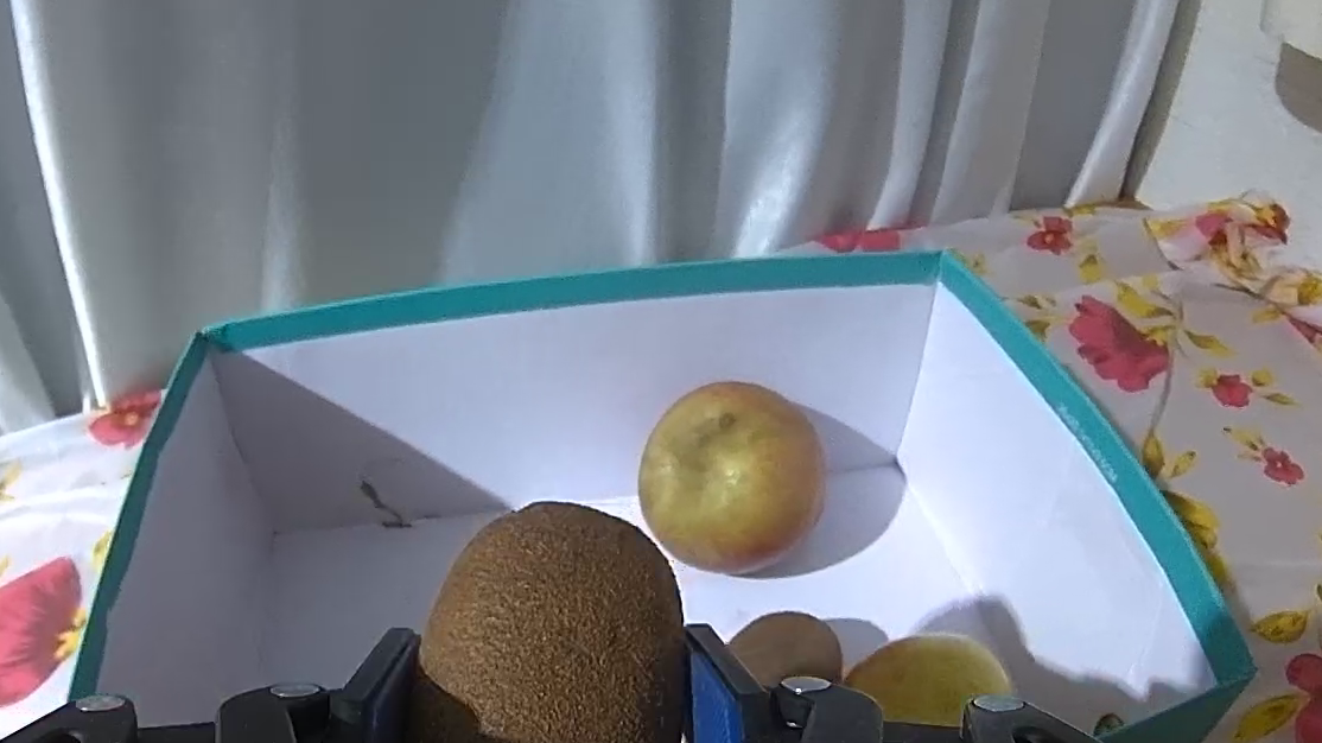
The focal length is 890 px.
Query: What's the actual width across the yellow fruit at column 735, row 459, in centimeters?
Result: Around 6.9 cm
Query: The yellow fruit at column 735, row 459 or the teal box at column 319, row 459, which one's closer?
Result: The yellow fruit
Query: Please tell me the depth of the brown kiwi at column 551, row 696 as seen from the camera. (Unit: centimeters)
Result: Around 11.4 cm
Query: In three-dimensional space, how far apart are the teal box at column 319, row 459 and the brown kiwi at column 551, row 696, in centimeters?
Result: Around 25.4 cm
